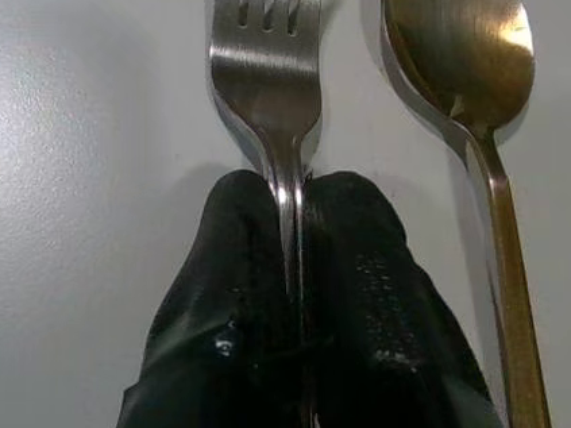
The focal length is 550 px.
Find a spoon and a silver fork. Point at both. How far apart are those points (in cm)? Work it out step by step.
Spoon: at (455, 12), depth ≈ 12.7 cm
Silver fork: at (263, 53), depth ≈ 10.8 cm
Gap across the image ≈ 4.7 cm
Depth gap = 12.7 - 10.8 = 1.9 cm
Total distance = √(gap across the image² + depth gap²) = √(4.7² + 1.9²) = 5.1 cm
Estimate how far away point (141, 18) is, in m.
0.112
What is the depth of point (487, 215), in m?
0.112
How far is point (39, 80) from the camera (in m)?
0.104
